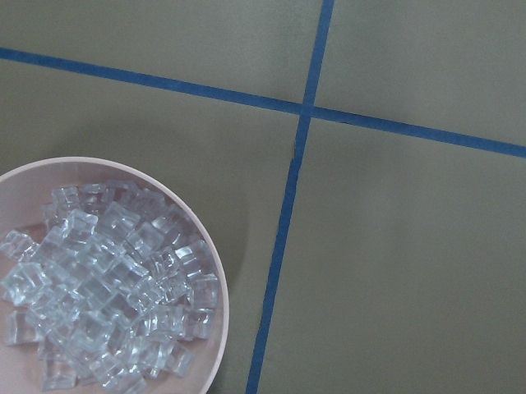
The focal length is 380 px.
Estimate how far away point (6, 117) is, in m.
0.343
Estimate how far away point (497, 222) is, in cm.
33.8
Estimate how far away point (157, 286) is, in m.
0.287
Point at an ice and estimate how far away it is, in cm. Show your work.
Position in the image: (20, 332)
Edge pixels: (20, 311), (23, 343)
Apparent size = sqrt((23 - 20)^2 + (343 - 311)^2) = 32 px
Actual size ≈ 2.5 cm
Distance = focal length * actual size / apparent size = 380 * 2.5 / 32 = 29.7 cm
